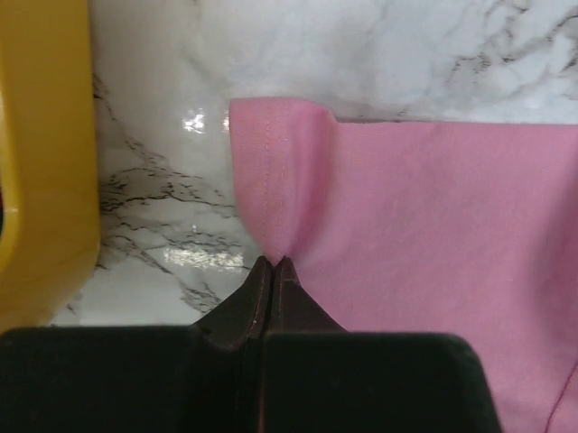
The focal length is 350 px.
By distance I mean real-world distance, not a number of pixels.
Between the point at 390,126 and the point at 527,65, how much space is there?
0.052 meters

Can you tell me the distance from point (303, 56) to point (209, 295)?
0.108 metres

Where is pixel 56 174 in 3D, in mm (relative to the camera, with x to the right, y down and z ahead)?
(-73, -14, 108)

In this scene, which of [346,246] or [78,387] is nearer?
[78,387]

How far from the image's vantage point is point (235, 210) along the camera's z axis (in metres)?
0.147

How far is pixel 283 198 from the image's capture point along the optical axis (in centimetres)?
14.0

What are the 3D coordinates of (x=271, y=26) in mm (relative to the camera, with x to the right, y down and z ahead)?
(-7, -69, 125)

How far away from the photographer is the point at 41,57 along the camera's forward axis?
96 millimetres

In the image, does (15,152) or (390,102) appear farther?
(390,102)

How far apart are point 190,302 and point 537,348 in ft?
0.518

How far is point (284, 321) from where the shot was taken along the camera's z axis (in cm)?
8.2

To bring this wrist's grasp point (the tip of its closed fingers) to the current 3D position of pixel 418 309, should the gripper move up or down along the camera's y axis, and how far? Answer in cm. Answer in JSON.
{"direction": "down", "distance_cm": 2.0}

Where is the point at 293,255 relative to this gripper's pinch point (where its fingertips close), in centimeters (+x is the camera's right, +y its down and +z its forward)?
(0.7, -0.4, 0.0)

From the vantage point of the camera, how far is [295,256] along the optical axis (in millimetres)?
150

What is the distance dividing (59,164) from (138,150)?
36 mm

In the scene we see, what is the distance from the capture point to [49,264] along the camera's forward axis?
110 mm

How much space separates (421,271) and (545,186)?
58 millimetres

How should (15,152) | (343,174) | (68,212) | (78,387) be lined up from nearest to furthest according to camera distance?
1. (78,387)
2. (15,152)
3. (68,212)
4. (343,174)

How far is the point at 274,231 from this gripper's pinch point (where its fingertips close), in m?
0.015

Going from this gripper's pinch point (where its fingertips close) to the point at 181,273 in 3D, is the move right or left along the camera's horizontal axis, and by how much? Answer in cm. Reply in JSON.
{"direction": "left", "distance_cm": 4.3}

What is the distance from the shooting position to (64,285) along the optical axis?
124 millimetres

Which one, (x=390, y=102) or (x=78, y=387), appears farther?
(x=390, y=102)

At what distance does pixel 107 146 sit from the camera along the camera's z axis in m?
0.141

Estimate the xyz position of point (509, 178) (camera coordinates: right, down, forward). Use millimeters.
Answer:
(85, -17, 136)

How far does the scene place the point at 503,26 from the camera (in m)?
0.122

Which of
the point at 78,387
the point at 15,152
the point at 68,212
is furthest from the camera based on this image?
the point at 68,212

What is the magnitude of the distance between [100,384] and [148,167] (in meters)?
0.125
